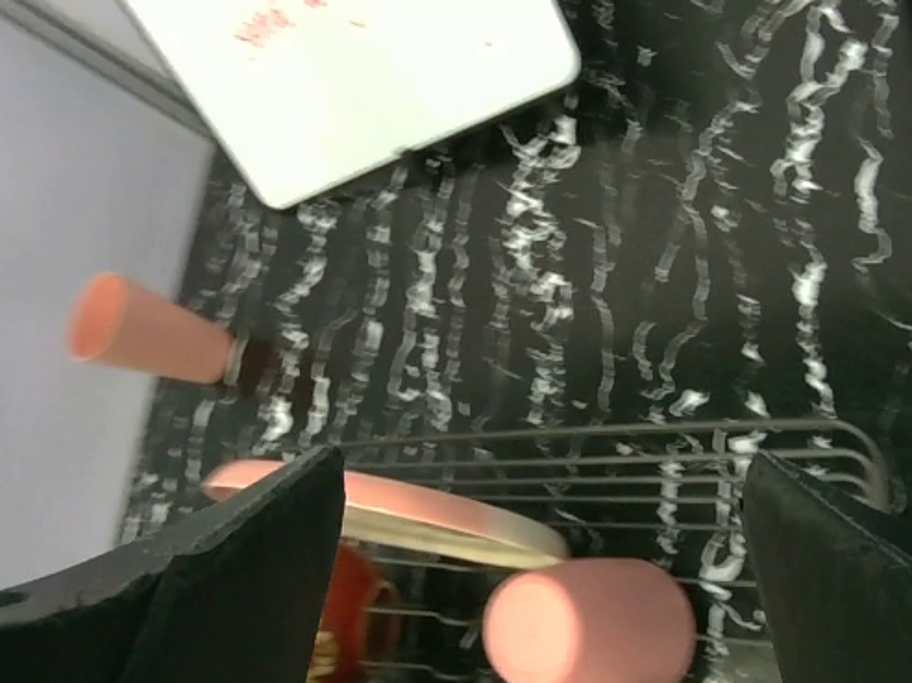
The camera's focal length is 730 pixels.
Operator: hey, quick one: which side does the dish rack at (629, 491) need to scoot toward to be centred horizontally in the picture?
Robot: Left.
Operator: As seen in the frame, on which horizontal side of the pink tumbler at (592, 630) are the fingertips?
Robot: Left.
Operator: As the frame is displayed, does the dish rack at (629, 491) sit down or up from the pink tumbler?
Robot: Up.
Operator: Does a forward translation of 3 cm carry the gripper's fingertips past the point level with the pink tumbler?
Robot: No.
